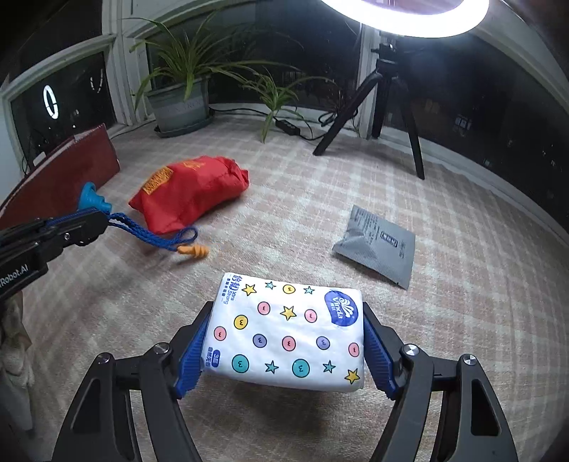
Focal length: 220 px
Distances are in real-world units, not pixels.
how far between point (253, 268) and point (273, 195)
The distance separating point (253, 268) and point (273, 195) is roughly 9.6cm.

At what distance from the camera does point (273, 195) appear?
In this image, the depth of point (273, 195) is roughly 23.7cm.

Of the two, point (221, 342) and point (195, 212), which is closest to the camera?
In the depth comparison of point (221, 342) and point (195, 212), the closer one is point (221, 342).

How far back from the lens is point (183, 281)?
Point (183, 281) sits 16.5cm from the camera.

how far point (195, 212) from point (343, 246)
The estimated distance from point (343, 246) to point (195, 212) is 13.8cm.

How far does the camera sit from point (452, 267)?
Seen from the camera, point (452, 267) lies at a depth of 17.4cm.

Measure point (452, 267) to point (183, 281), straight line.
Measured point to point, point (452, 267) and point (183, 281) are 25.2cm apart.

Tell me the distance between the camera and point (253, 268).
The distance between the camera and point (253, 268) comes out to 17.5cm.

